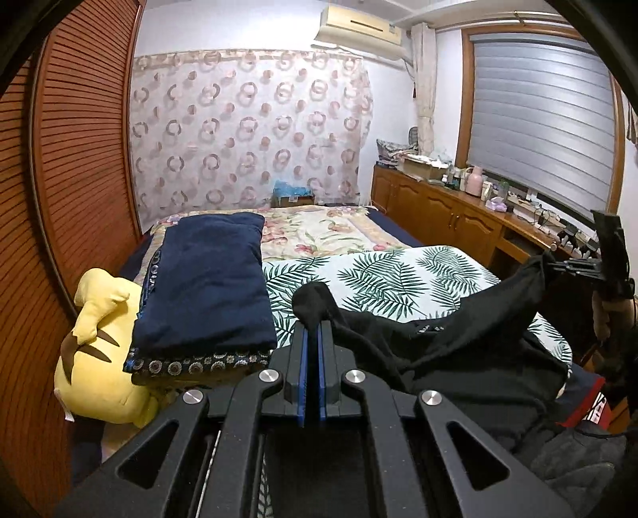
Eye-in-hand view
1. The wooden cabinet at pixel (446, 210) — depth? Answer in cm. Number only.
156
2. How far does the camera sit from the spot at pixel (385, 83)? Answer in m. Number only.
1.80
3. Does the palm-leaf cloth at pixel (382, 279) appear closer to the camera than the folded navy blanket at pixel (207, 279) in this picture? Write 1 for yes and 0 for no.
0
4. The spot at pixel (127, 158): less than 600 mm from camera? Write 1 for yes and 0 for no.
0
